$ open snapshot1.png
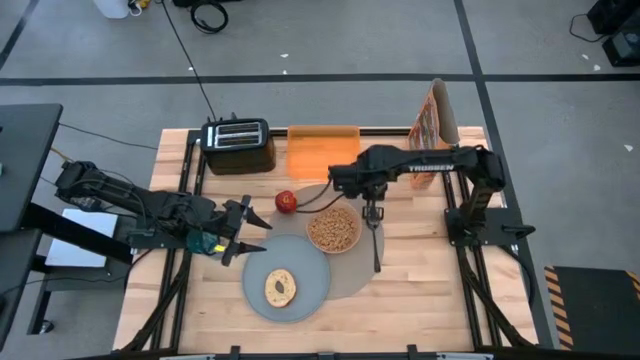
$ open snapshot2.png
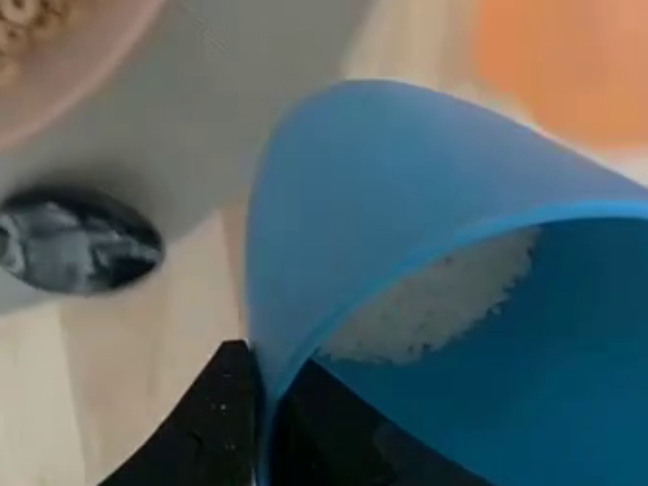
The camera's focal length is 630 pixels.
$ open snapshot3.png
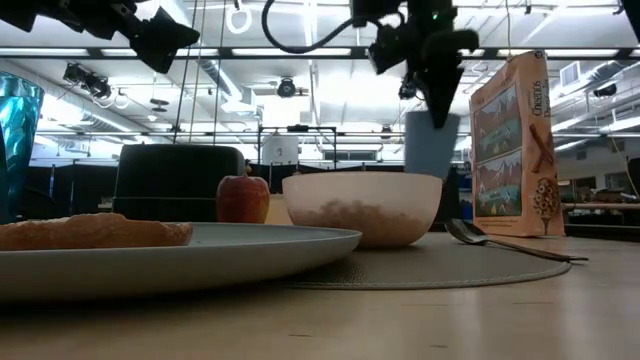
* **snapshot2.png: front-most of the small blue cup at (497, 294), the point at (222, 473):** The point at (222, 473)
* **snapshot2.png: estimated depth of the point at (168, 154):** 23 cm
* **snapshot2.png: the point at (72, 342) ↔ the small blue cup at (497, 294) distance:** 17 cm
